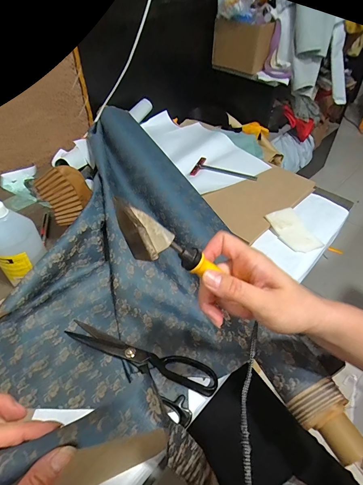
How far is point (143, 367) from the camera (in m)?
0.459
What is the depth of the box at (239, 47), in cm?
116.7
